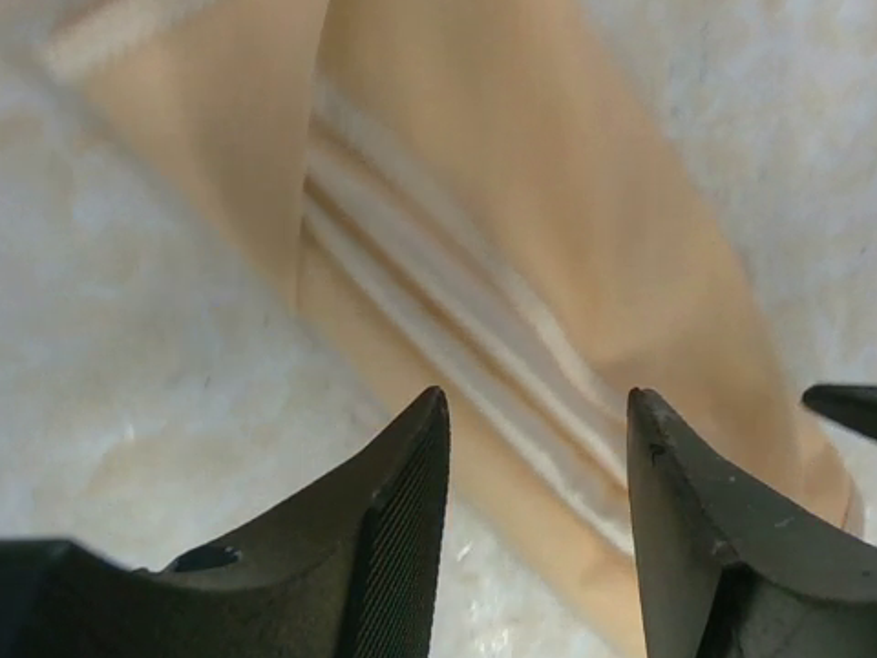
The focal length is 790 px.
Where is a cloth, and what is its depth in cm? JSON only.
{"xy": [340, 59], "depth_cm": 17.0}
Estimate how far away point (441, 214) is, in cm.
19.1
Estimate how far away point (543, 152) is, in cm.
19.9
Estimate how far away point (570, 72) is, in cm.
19.8
